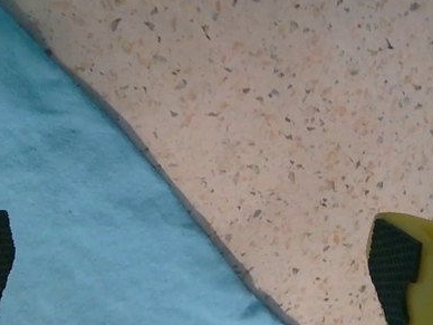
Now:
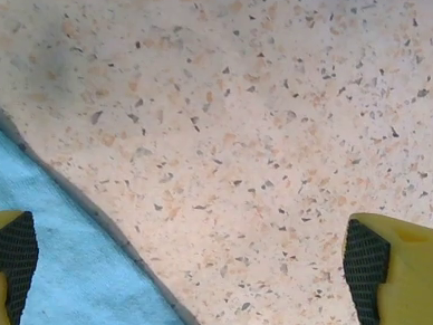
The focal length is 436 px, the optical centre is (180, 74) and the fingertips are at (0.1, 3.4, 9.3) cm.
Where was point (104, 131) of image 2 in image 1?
[123, 38]
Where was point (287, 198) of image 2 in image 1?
[292, 107]
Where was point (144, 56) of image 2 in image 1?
out of view
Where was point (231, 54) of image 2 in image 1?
out of view
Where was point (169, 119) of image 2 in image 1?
[182, 27]
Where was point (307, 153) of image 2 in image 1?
[309, 63]
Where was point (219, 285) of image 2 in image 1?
[232, 192]
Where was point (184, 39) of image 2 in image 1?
out of view
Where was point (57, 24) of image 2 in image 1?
out of view
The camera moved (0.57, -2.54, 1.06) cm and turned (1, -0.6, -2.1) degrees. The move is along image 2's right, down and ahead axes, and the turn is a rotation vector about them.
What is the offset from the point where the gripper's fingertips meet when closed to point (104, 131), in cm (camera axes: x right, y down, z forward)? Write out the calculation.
Same point in image 1: (123, 38)
Lens distortion: small
Corrected for the turn = (123, 38) rotated by (-1, 0.6, 2.1) degrees = (129, 44)
Shift in y = 44 - 131 = -87 px
Pixels from centre = 44 - 74 = -30 px
Depth = (focal length × move down - pixels from centre × move ahead) / shift = (436 × (-2.54) - (-30) × 1.06) / (-87) = (-1107.44 - (-31.8)) / (-87) = -1075.64 / (-87) = 12.4 cm
Right of the camera = (x - centre x) × depth / focal length = (104 - 180) × 12.4 / 436 = -2.2 cm
Down from the camera = (y - centre y) × depth / focal length = (131 - 74) × 12.4 / 436 = 1.6 cm
Offset = (right, down, depth) - fingertips = (-2.2, 1.6, 12.4) - (0.1, 3.4, 9.3) = (-2.3, -1.8, 3.1) cm
Between the fingers? no
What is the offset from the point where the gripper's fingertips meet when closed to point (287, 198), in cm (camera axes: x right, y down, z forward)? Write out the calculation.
Same point in image 1: (292, 107)
Lens distortion: small
Corrected for the turn = (292, 107) rotated by (-1, 0.6, 2.1) degrees = (296, 119)
Shift in y = 119 - 198 = -79 px
Pixels from centre = 119 - 74 = 45 px
Depth = (focal length × move down - pixels from centre × move ahead) / shift = (436 × (-2.54) - 45 × 1.06) / (-79) = (-1107.44 - 47.7) / (-79) = -1155.14 / (-79) = 14.6 cm
Right of the camera = (x - centre x) × depth / focal length = (287 - 180) × 14.6 / 436 = 3.6 cm
Down from the camera = (y - centre y) × depth / focal length = (198 - 74) × 14.6 / 436 = 4.2 cm
Offset = (right, down, depth) - fingertips = (3.6, 4.2, 14.6) - (0.1, 3.4, 9.3) = (3.5, 0.8, 5.3) cm
Between the fingers? no
